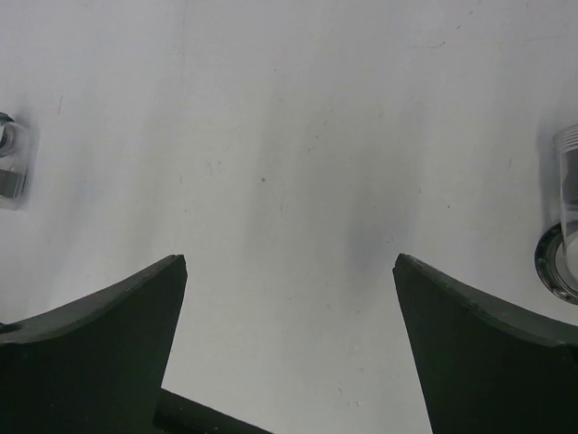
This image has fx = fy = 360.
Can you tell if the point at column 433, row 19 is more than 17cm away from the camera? yes
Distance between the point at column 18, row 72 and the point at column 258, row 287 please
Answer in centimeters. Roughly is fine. 51cm
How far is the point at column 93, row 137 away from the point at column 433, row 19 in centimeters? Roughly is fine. 43cm
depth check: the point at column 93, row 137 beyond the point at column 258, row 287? yes
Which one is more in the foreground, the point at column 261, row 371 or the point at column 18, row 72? the point at column 261, row 371
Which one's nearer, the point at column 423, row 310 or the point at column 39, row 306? the point at column 423, row 310
